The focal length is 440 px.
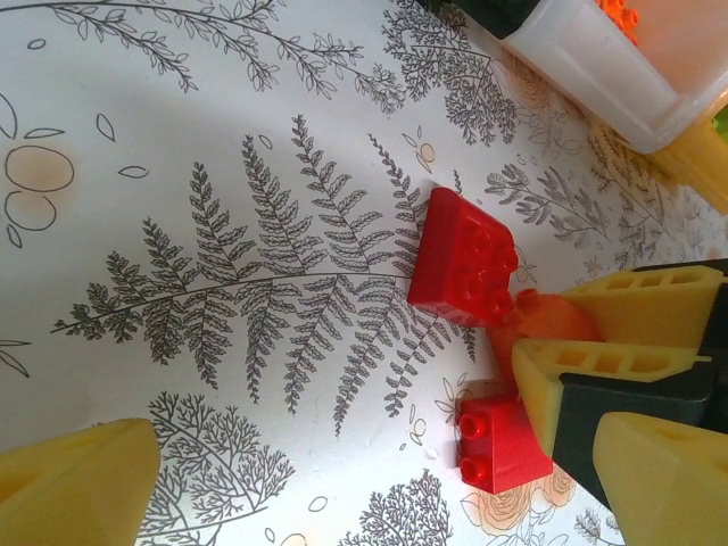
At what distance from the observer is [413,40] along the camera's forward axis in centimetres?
17.6

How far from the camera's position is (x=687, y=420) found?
0.112 meters

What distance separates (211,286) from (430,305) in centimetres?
7.4

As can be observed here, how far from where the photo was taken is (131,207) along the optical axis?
0.368ft

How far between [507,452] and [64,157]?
0.168m

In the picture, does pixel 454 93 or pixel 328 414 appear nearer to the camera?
pixel 328 414

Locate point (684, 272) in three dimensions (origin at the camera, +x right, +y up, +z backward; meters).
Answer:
(0.124, 0.001, -0.172)

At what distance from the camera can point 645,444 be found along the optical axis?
78 mm

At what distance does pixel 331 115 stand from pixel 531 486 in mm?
178

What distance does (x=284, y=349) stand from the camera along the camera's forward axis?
0.438 ft

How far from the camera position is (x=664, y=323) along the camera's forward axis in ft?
0.555

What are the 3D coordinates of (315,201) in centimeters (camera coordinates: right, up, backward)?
(-1.7, 2.3, -14.4)

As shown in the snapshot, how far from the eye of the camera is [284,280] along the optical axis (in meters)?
0.135

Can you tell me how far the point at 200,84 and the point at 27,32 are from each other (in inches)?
1.54

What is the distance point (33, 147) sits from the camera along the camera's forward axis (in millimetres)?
101

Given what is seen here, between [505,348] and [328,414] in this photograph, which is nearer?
[328,414]

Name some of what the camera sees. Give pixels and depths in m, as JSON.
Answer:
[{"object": "smaller red brick", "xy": [499, 445], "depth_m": 0.163}]

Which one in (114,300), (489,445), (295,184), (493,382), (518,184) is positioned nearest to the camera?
(114,300)
